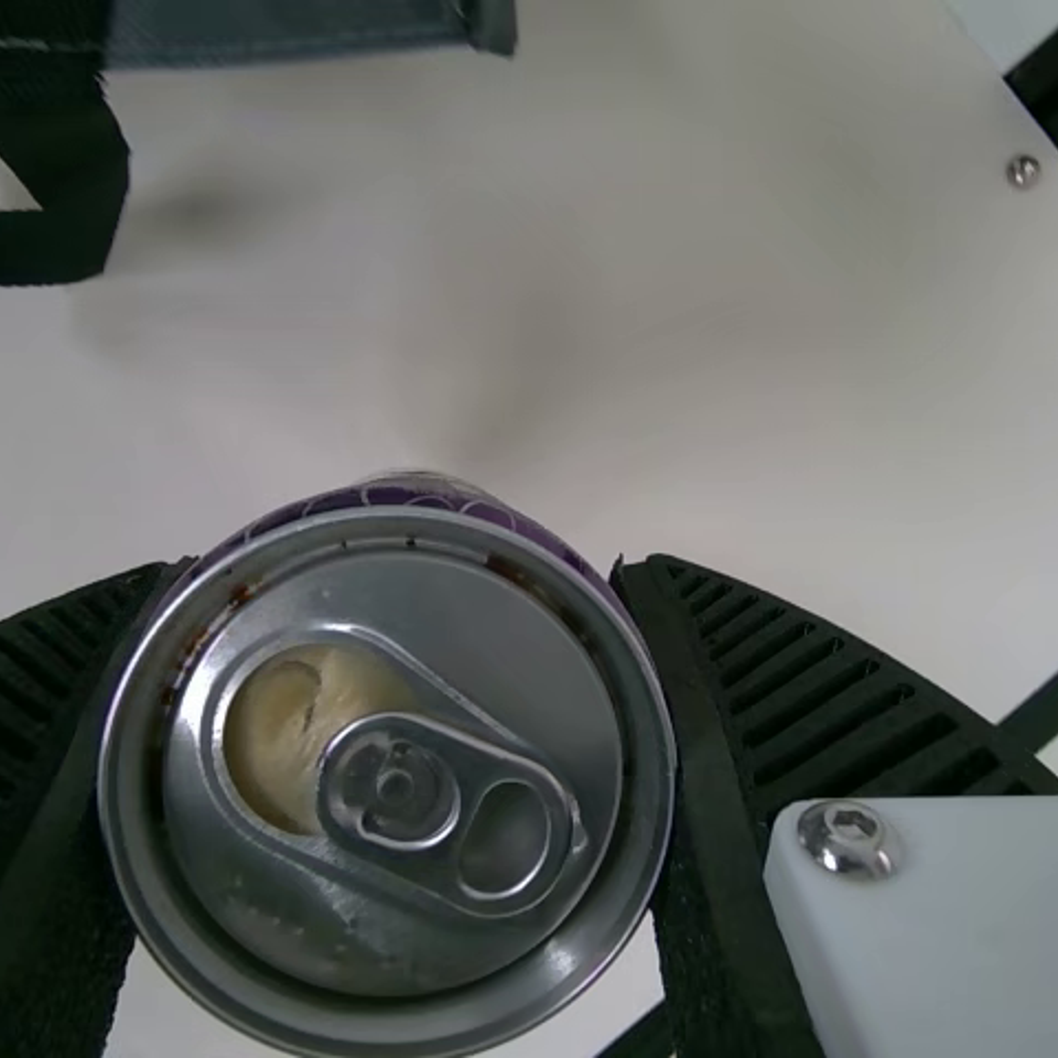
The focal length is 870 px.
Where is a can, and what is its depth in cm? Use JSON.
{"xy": [389, 770], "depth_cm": 8.3}
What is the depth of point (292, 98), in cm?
32.2
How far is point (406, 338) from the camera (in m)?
0.319
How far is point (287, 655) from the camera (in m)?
0.086
